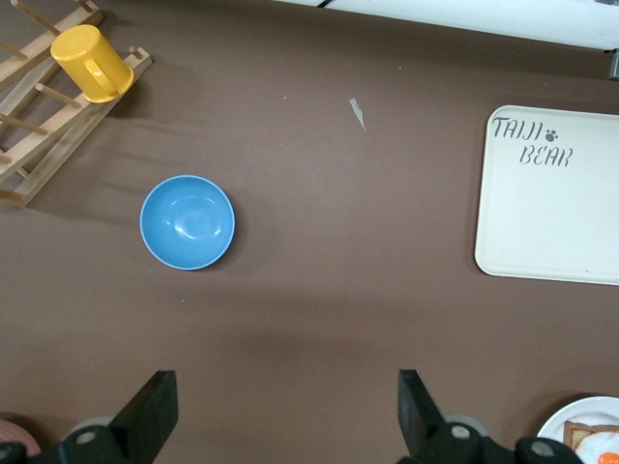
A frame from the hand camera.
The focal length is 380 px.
Operator: Could you tell me the width of the blue bowl? Use cm.
Robot: 13.6 cm
Operator: How far does the yellow mug at [91, 64] sit from the cream tray at [551, 193]? Use cm.
Robot: 68.0 cm
Operator: How much distance separates the camera from the wooden rack? Use cm.
Robot: 50.9 cm
Operator: depth of the blue bowl
Use cm.
Robot: 56.7 cm
Operator: How far away from the viewer does the yellow mug sit? Use cm.
Robot: 46.4 cm
